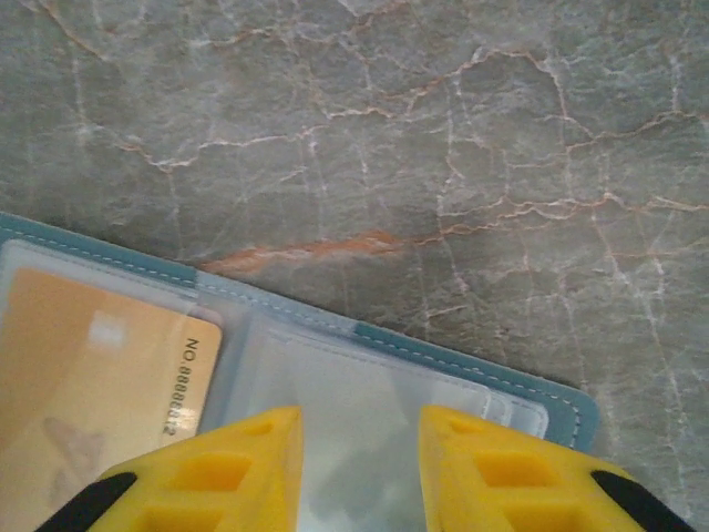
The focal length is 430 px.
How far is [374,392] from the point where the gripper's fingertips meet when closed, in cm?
1.4

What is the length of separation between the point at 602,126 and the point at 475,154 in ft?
0.09

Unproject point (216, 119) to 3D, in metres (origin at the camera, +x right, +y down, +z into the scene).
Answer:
(-0.036, -0.037, 0.110)

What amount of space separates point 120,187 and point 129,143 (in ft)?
0.04

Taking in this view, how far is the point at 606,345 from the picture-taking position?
0.10 meters

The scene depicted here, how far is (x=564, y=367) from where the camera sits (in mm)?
100

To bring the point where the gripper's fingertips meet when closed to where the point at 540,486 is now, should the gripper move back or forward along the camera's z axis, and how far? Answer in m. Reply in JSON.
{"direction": "back", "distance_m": 0.029}

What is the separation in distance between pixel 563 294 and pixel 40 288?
12.7 cm

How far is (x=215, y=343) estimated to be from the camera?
4.09 inches

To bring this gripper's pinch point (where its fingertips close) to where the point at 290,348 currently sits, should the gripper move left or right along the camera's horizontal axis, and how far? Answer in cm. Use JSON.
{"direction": "left", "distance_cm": 1.7}

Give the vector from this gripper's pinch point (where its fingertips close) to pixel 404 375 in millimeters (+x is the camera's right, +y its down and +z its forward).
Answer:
(11, -8, 12)

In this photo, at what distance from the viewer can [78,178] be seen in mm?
117

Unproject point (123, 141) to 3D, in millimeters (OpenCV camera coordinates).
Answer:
(-63, -32, 114)

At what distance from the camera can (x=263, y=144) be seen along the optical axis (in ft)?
0.36

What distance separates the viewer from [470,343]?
0.10 metres

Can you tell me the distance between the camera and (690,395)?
0.10 metres

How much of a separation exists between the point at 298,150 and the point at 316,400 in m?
0.06

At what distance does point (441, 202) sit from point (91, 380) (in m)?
0.10

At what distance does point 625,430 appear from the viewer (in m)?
0.10

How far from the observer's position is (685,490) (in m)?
0.10

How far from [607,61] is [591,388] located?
7.5cm

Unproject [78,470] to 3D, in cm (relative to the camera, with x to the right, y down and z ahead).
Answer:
(-7.0, 5.2, 10.7)

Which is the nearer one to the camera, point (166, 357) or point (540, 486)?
point (540, 486)

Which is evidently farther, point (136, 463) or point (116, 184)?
point (116, 184)

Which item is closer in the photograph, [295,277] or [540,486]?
[540,486]
